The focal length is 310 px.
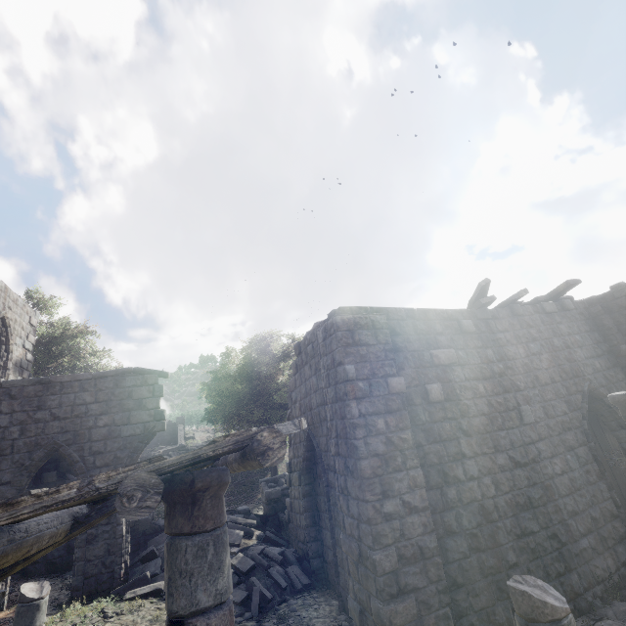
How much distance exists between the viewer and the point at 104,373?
11.2 metres

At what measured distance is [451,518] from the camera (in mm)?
6305

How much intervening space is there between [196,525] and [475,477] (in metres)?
6.51

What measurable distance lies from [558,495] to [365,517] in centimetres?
520

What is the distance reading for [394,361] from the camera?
6.88 metres

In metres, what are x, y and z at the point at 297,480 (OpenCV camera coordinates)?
(-0.49, 5.44, 10.16)

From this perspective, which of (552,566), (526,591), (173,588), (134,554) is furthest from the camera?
(134,554)

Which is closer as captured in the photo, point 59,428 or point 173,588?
point 173,588

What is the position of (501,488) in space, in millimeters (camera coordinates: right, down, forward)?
(4169, 3887, 6930)

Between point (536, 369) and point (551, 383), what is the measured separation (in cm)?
56

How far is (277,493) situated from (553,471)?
10.4 metres

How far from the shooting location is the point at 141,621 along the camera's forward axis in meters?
7.25

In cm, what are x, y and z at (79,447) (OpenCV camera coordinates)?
(-756, 436, 1014)

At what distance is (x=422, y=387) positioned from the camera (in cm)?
731

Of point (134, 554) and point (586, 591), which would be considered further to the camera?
point (134, 554)

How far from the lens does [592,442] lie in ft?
27.6

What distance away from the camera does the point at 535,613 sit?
3279 mm

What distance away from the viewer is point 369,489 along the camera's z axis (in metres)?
5.70

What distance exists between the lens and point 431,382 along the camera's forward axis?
7.46m

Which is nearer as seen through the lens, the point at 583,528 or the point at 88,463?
the point at 583,528

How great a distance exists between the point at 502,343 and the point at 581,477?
3.67 meters

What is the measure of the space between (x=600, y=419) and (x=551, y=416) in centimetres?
272

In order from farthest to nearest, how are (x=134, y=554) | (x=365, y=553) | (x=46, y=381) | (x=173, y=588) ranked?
(x=134, y=554)
(x=46, y=381)
(x=365, y=553)
(x=173, y=588)
